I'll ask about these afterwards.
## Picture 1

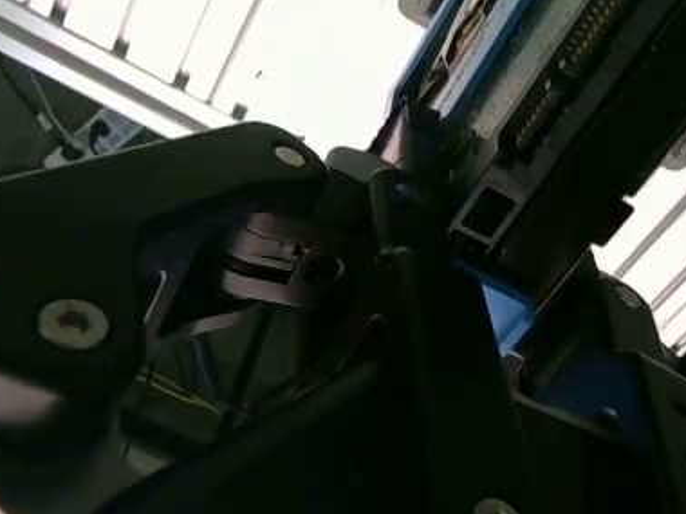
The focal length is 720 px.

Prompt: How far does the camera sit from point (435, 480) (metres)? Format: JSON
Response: {"result_m": 0.069}

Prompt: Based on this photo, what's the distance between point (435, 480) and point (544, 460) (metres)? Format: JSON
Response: {"result_m": 0.021}

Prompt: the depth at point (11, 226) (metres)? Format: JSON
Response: {"result_m": 0.082}

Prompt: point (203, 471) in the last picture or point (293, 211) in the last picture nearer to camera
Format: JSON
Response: {"result": "point (203, 471) in the last picture"}

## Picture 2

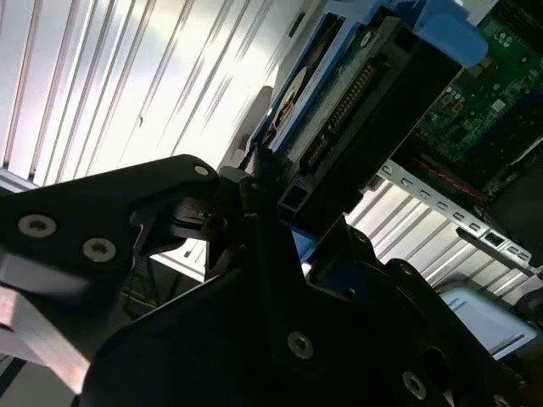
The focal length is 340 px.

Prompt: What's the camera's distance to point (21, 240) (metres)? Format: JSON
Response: {"result_m": 0.064}

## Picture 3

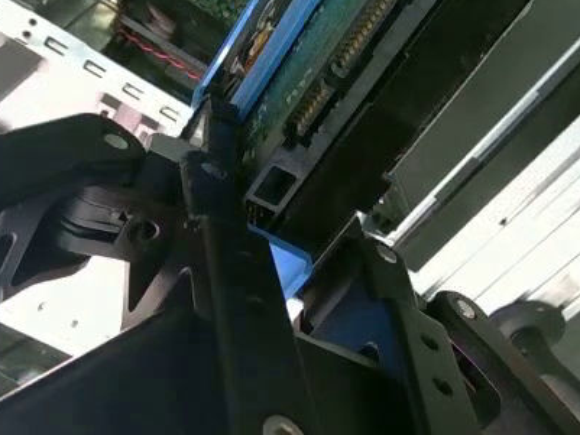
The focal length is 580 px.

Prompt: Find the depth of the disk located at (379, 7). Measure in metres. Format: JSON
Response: {"result_m": 0.111}

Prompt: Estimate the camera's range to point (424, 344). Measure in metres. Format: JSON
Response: {"result_m": 0.100}

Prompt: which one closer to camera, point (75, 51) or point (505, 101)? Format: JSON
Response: {"result": "point (75, 51)"}

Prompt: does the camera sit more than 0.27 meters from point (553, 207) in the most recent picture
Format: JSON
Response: {"result": true}

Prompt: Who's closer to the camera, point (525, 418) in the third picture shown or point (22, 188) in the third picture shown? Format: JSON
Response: {"result": "point (22, 188) in the third picture shown"}

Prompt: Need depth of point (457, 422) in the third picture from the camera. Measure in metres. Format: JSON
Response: {"result_m": 0.086}

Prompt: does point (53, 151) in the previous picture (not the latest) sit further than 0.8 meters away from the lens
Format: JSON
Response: {"result": false}

